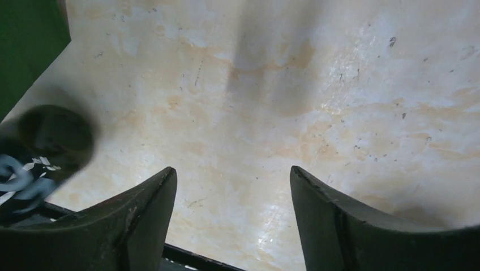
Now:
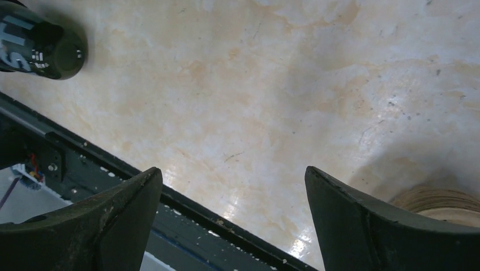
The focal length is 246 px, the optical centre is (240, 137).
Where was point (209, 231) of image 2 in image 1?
[186, 266]
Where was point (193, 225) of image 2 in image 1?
[168, 263]
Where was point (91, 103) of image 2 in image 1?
hidden
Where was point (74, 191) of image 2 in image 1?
hidden
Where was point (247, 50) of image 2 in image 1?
[189, 98]
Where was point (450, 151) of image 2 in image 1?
[416, 187]
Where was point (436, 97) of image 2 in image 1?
[402, 139]
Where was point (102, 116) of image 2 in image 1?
hidden
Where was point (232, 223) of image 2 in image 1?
[208, 258]
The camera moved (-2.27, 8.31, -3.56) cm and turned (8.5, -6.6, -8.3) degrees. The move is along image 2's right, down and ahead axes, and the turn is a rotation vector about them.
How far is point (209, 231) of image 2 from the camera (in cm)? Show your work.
In image 1: (186, 266)
Lens distortion: small
Corrected for the turn = (186, 266) rotated by (-8.5, 6.6, 8.3) degrees = (190, 305)
Disparity in y = 305 - 231 = 74 px
Pixels from centre = 305 - 137 = 168 px
Depth = (focal length × move down - pixels from centre × move ahead) / disparity = (246 × 8.31 - 168 × (-3.56)) / 74 = (2044.26 - (-598.08)) / 74 = 2642.34 / 74 = 35.7 cm
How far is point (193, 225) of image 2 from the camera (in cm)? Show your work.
In image 1: (168, 263)
Lens distortion: small
Corrected for the turn = (168, 263) rotated by (-8.5, 6.6, 8.3) degrees = (172, 297)
Disparity in y = 297 - 225 = 72 px
Pixels from centre = 297 - 137 = 160 px
Depth = (focal length × move down - pixels from centre × move ahead) / disparity = (246 × 8.31 - 160 × (-3.56)) / 72 = (2044.26 - (-569.6)) / 72 = 2613.86 / 72 = 36.3 cm
